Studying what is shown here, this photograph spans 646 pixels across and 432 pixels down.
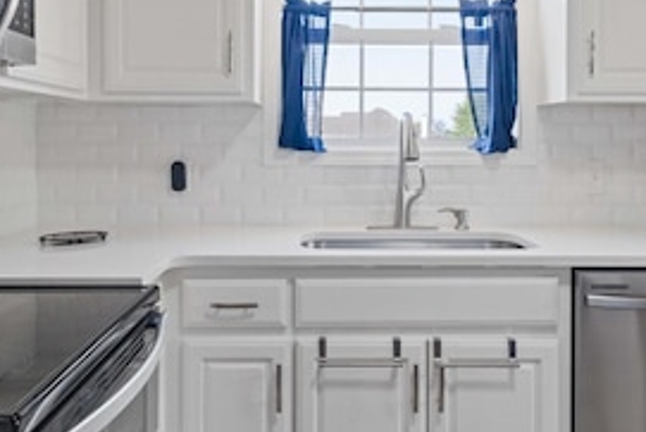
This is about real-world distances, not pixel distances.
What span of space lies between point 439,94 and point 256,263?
1136 millimetres

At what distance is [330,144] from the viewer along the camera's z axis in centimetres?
305

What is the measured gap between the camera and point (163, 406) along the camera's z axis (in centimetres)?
232

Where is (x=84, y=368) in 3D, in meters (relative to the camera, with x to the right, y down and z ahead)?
(-0.37, 0.23, 1.33)

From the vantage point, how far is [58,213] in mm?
3016

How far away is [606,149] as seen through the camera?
294cm

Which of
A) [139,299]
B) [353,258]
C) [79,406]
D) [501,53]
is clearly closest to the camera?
[79,406]

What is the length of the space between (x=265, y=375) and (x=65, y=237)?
2.45 ft

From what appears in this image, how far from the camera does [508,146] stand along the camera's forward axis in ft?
9.60

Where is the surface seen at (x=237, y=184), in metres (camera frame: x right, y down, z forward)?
(-0.31, -0.12, 3.01)

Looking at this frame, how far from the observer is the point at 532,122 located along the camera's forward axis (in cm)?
295

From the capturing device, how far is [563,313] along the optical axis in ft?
7.58

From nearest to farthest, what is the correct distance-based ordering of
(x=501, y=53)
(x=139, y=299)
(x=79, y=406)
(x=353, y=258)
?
(x=79, y=406) → (x=139, y=299) → (x=353, y=258) → (x=501, y=53)

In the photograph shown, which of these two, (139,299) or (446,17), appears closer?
(139,299)

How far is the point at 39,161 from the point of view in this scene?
3007 mm

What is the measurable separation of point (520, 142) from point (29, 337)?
2.01 metres

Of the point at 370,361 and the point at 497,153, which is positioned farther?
the point at 497,153

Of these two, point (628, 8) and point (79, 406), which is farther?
point (628, 8)

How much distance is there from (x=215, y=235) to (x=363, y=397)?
74cm

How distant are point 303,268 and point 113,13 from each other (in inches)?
41.4

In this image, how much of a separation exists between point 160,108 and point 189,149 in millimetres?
178

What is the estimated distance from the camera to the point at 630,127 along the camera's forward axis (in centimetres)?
292

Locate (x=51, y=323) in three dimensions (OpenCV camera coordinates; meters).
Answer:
(-0.49, 0.19, 1.55)
